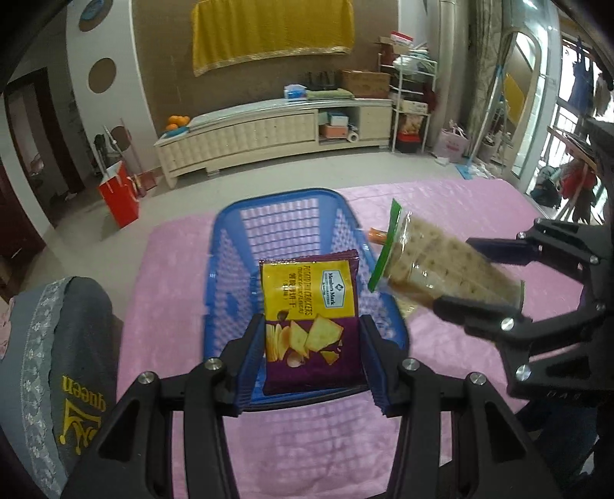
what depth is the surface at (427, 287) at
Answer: about 12.7cm
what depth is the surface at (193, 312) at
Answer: about 35.3cm
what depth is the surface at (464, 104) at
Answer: about 137.5cm
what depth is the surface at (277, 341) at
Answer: about 11.3cm
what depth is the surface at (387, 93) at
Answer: about 139.6cm
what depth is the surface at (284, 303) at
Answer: about 11.9cm
